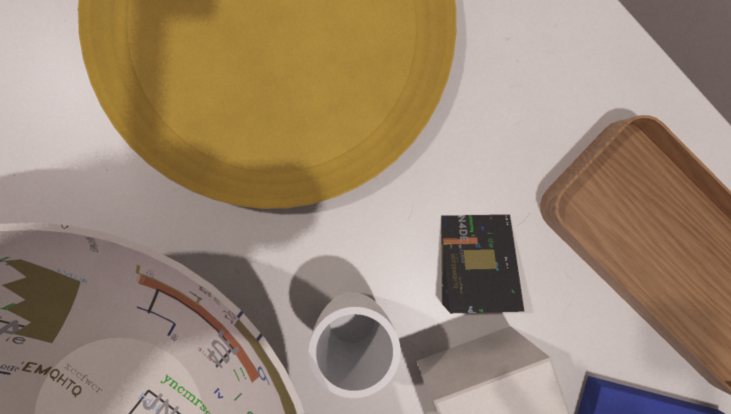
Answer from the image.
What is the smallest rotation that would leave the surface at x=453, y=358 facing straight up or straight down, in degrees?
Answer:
About 90°
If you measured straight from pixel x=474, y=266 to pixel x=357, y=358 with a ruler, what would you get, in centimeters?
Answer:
About 9 cm
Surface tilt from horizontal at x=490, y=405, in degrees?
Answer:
About 0°
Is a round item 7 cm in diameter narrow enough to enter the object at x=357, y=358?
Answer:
No
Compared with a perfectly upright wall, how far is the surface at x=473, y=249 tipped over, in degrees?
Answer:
About 66°
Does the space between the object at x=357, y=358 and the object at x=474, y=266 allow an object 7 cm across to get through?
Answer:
No
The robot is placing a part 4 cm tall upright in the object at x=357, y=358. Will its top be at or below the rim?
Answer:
Yes
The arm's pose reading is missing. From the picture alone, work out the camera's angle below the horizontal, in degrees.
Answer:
About 87°
